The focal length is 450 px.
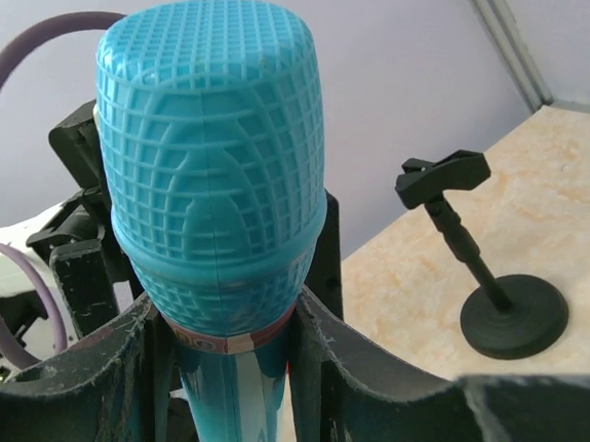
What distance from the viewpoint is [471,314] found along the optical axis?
0.547 m

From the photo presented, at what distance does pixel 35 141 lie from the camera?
67.3 cm

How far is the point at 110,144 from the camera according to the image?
76 millimetres

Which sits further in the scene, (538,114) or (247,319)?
(538,114)

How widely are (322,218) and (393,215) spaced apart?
0.799m

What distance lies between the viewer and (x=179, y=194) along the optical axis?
0.243 ft

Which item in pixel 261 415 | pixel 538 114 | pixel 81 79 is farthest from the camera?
pixel 538 114

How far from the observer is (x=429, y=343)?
573 millimetres

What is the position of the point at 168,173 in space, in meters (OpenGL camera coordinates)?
(-0.021, 0.008, -0.072)

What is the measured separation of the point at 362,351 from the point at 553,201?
63.1cm

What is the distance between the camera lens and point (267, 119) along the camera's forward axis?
0.232 feet

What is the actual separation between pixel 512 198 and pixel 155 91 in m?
0.697

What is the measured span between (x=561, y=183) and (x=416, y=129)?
0.257 m

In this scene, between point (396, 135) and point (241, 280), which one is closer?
point (241, 280)

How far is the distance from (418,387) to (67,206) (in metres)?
0.332

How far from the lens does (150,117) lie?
0.223 feet

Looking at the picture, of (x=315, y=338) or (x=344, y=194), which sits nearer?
(x=315, y=338)

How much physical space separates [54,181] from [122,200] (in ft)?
2.379

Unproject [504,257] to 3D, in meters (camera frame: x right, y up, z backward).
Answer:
(0.268, -0.048, -0.605)

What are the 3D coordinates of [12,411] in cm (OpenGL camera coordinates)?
(-2.8, -1.9, -4.0)

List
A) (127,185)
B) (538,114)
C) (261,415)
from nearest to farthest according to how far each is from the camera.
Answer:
(127,185) < (261,415) < (538,114)

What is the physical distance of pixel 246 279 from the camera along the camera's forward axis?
0.086m

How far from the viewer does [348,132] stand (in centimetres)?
79.5
